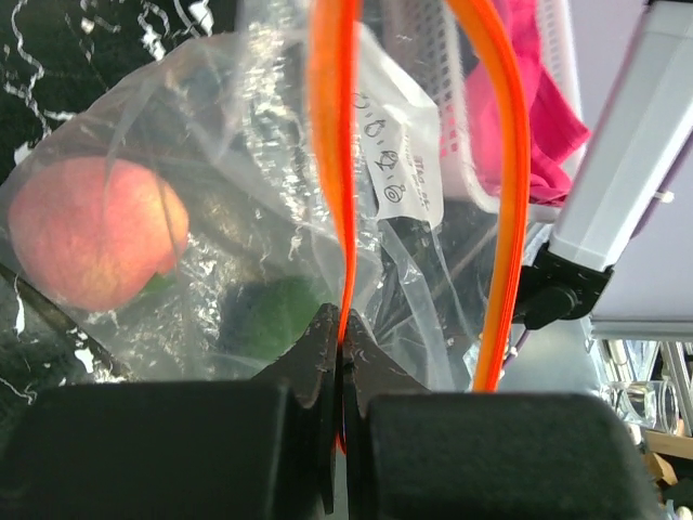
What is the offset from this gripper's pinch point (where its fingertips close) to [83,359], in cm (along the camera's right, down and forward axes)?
(-14.4, 3.3, 8.1)

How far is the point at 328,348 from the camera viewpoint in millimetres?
108

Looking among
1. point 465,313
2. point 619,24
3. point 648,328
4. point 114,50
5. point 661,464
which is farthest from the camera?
point 661,464

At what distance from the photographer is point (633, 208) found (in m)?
0.313

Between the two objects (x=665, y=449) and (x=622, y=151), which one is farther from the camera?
(x=665, y=449)

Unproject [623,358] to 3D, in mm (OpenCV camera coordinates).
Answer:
(544, 186, 826)

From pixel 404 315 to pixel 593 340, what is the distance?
50.9 centimetres

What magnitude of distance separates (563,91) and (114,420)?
578mm

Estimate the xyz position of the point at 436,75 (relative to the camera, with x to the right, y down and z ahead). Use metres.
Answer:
(0.071, -0.151, 0.336)

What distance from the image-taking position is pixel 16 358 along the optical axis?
0.211m

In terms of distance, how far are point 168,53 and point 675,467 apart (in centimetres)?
443.2

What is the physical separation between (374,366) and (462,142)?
261 millimetres

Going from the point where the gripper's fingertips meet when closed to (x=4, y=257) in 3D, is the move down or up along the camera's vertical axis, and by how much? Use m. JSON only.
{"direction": "up", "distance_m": 0.023}

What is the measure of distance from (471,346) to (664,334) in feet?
1.286

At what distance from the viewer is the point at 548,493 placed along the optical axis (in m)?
0.030

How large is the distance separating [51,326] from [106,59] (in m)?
0.160

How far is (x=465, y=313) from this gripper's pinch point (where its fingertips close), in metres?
0.340

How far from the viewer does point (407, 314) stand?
1.330ft

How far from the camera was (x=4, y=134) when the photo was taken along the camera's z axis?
0.709 ft

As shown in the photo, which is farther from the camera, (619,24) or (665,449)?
(665,449)

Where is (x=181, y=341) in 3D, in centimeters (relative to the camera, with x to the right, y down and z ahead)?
(-10.5, 4.9, 26.4)

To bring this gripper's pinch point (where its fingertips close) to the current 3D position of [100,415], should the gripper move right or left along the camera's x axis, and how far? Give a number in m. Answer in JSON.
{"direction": "left", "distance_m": 0.018}

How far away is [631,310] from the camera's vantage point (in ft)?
2.240

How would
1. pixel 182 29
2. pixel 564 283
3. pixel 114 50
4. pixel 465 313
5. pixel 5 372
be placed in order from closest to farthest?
pixel 5 372, pixel 114 50, pixel 182 29, pixel 564 283, pixel 465 313

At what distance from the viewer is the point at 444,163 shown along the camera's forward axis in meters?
0.336

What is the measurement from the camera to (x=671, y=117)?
27.2cm

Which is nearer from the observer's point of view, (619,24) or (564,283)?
(564,283)
